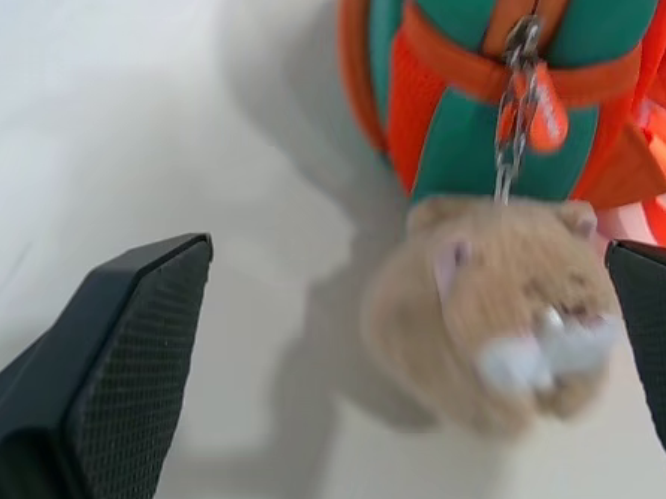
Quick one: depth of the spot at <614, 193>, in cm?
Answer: Depth: 18.5 centimetres.
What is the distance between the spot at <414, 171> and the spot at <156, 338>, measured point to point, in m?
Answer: I'd say 0.110 metres.
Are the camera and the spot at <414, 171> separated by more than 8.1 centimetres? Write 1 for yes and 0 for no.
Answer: 1
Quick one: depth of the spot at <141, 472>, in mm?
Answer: Around 77 millimetres.
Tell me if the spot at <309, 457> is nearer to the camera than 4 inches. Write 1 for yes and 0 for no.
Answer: 0
